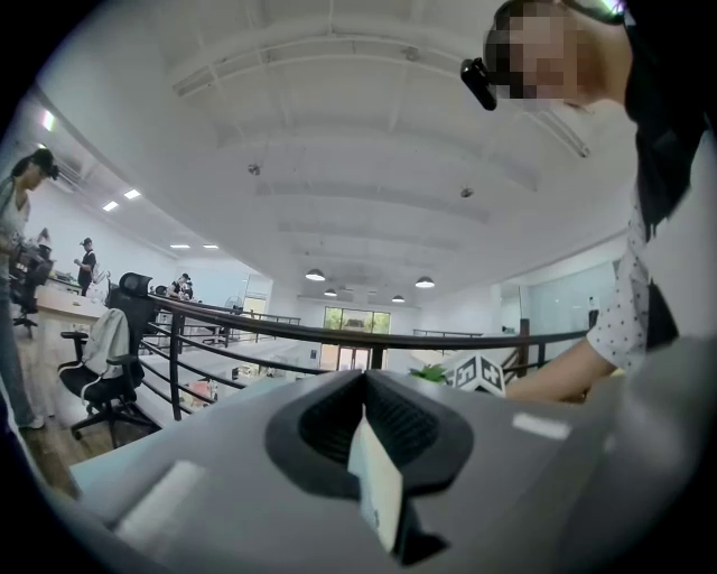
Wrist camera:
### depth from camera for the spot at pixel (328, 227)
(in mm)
4748 millimetres

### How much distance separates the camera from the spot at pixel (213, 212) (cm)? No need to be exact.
239 centimetres

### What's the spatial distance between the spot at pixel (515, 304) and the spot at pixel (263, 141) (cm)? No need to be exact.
765 centimetres

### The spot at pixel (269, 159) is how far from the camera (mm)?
2513 millimetres

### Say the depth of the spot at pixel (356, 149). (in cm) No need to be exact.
239 centimetres

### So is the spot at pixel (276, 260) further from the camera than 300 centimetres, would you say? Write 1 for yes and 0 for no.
1

